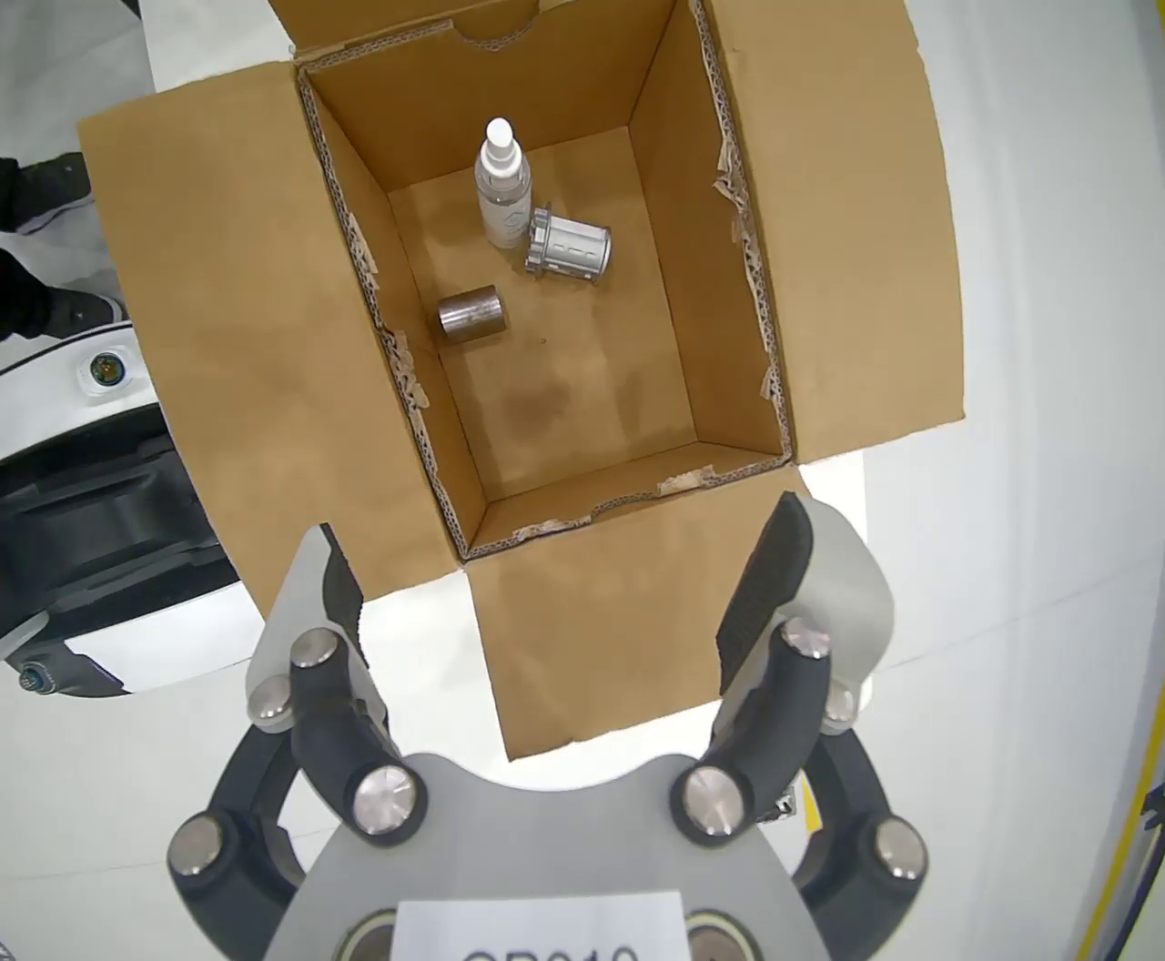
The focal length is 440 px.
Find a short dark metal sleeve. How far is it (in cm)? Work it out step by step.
Pixel: (472, 316)
Endpoints: (439, 324), (503, 306)
Apparent size = √((503 − 439)² + (324 − 306)²) = 66 px
Physical size ≈ 5.5 cm
Depth = focal length × physical size / apparent size = 440 × 5.5 / 66 = 36.7 cm
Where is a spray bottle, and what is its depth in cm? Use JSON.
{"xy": [502, 195], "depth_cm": 28.8}
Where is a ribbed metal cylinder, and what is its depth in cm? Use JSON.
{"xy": [569, 247], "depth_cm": 34.9}
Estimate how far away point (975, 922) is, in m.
1.56
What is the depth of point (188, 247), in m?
0.22
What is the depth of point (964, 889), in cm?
150.6
